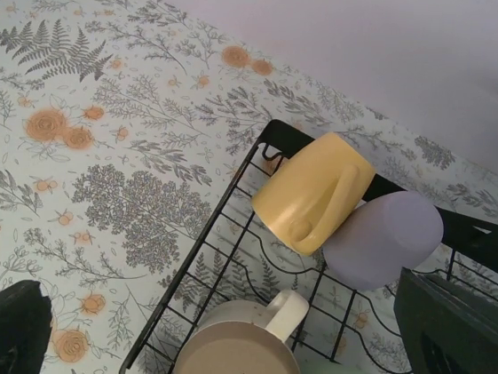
If the picture loses rows of pixels from its top, does the smooth lavender tumbler outlast the handle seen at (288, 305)?
A) yes
B) no
Answer: B) no
In a Ken Burns effect going from the handle to the smooth lavender tumbler, does the view drift left or right?
A) right
B) left
Answer: A) right
Where should a highlight box go to cover the smooth lavender tumbler, right or left?
A) right
B) left
Answer: A) right
If the gripper was sweeping rightward in the camera view to line up with the yellow mug and stopped now, which describes its error, overshot or stopped short?
A) overshot
B) stopped short
Answer: B) stopped short
